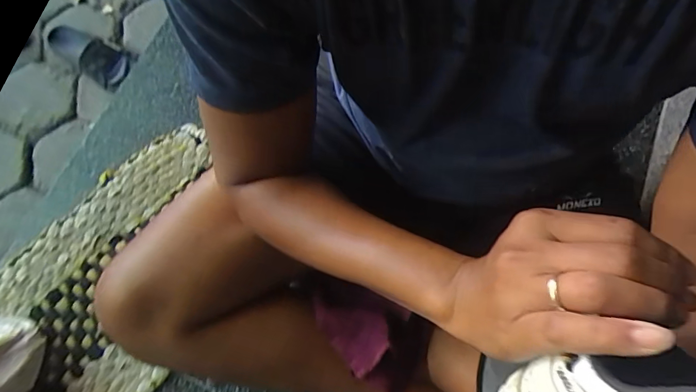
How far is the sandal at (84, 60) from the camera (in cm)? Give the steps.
Edges: (53, 28), (125, 77)
Real size: about 21.5 cm
Apparent size = sqrt((125 - 53)^2 + (77 - 28)^2) = 87 px
Focal length: about 410 px
Depth = focal length * real size / apparent size = 410 * 21.5 / 87 = 101.3 cm
